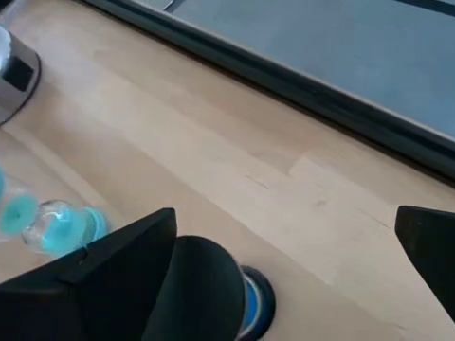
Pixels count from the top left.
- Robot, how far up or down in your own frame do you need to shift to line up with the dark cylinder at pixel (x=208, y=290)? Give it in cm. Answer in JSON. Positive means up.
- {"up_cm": -2.0}
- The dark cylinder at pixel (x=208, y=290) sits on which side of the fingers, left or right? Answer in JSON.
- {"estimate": "left"}
